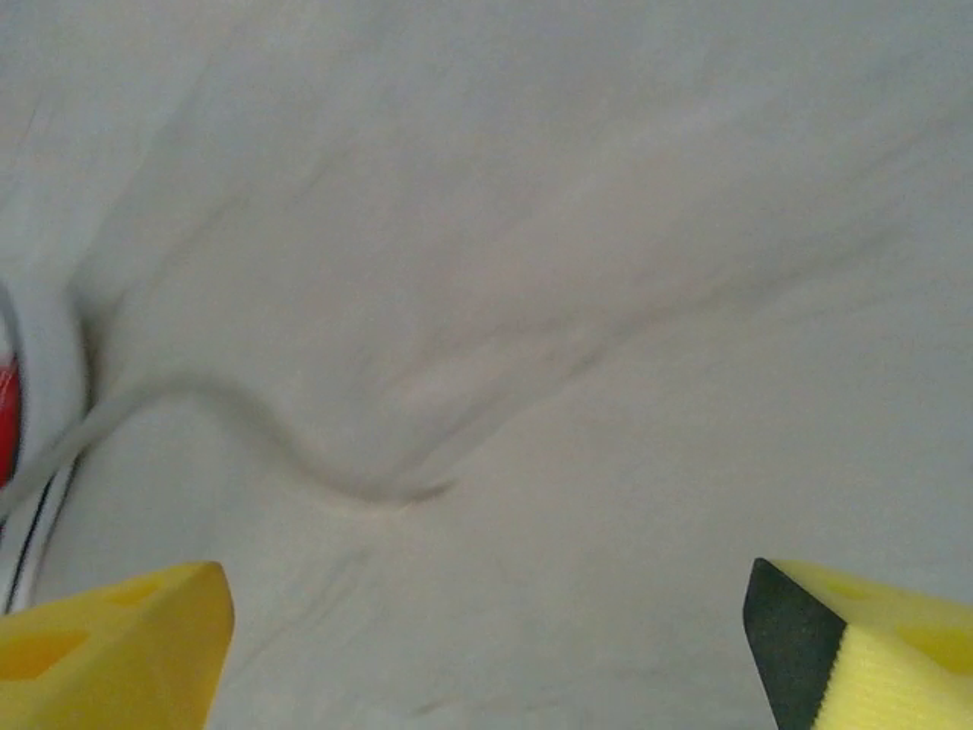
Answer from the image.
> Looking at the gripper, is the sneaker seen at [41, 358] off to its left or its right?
left
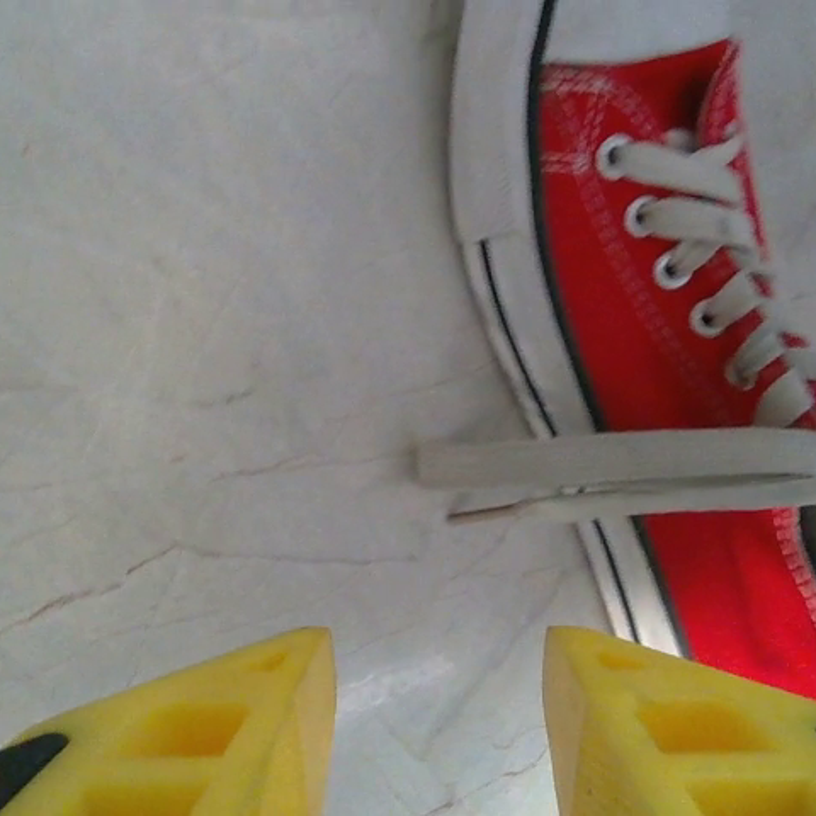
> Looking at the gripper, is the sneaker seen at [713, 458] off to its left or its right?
right
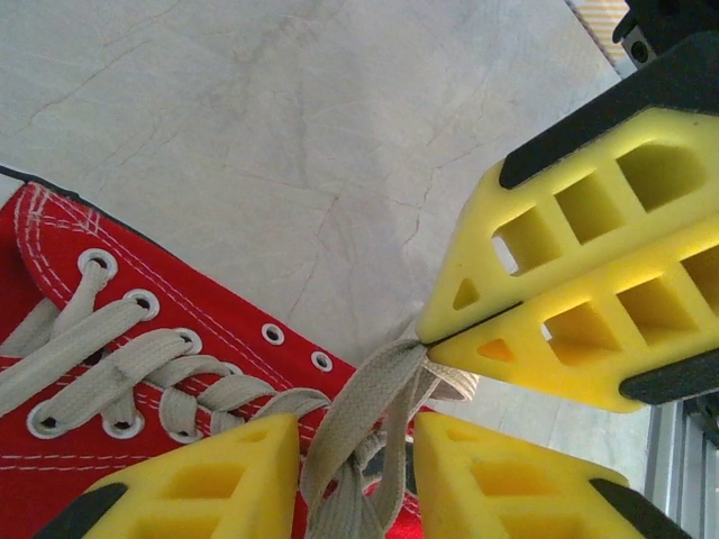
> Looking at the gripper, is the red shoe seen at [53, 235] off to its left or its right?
left
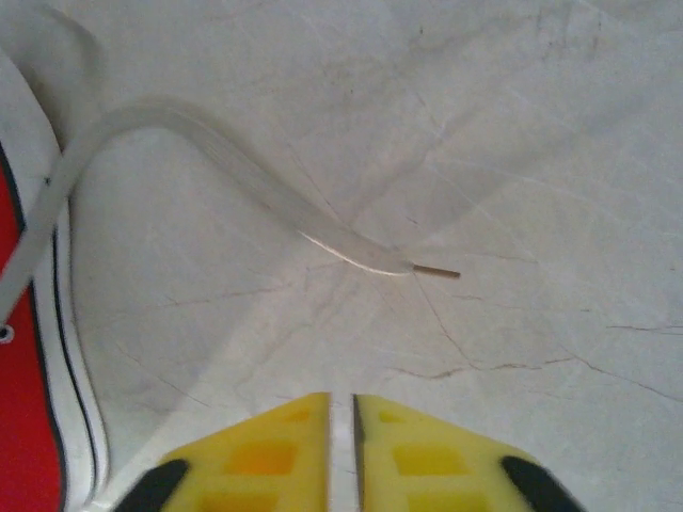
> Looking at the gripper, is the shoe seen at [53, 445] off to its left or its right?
left
